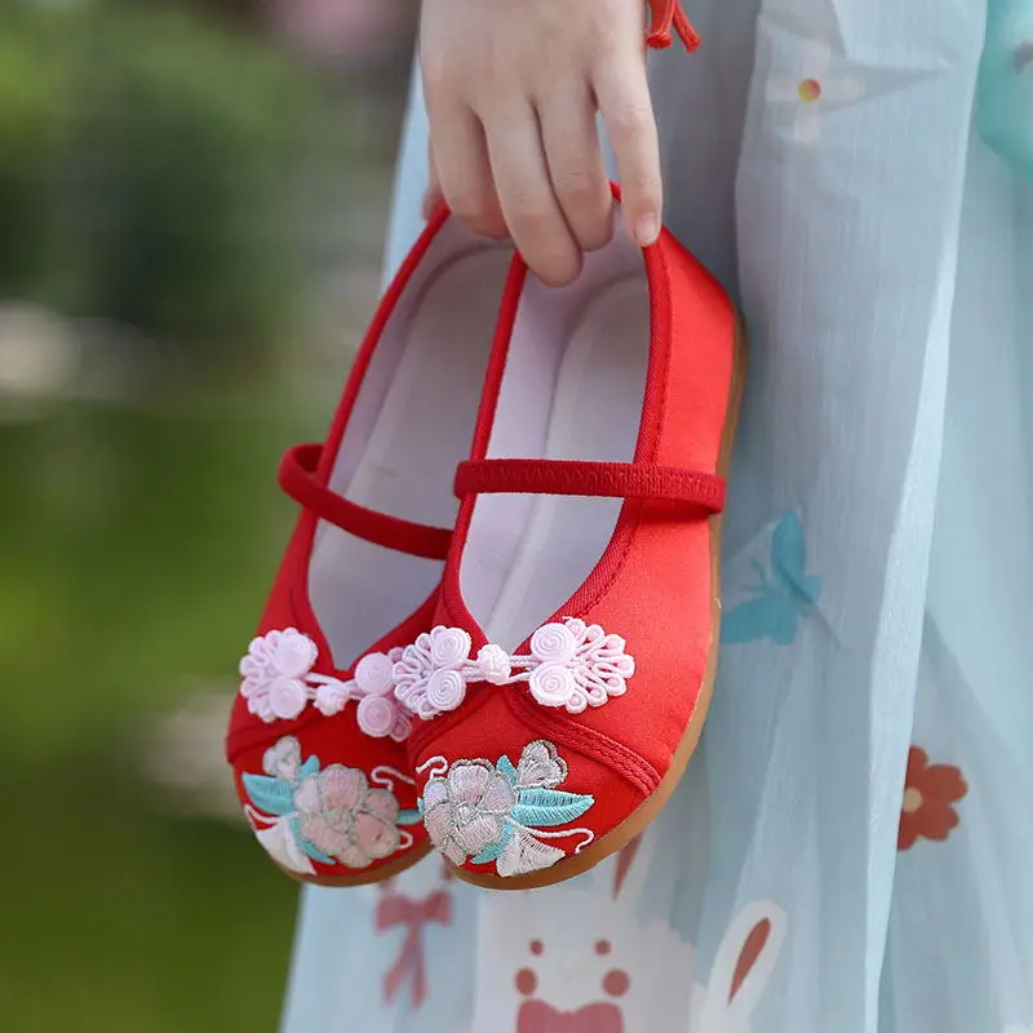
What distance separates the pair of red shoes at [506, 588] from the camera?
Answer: It's 0.492 meters away.
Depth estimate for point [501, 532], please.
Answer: The camera is 0.495 meters from point [501, 532].
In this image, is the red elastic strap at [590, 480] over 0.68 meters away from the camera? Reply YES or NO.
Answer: NO
